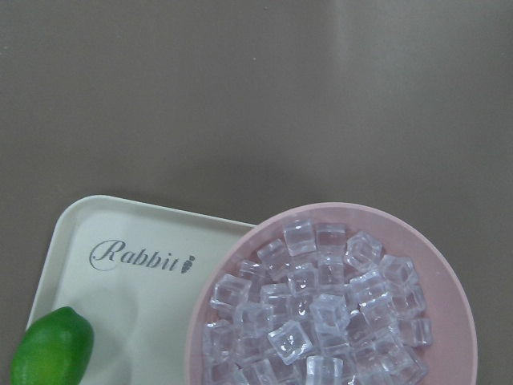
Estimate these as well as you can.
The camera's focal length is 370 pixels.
distance from camera to the ice at pixel x=291, y=342 - 278 mm
the ice at pixel x=291, y=342 span across - 25 mm
range the ice at pixel x=291, y=342 to the bowl at pixel x=451, y=357 - 118 mm
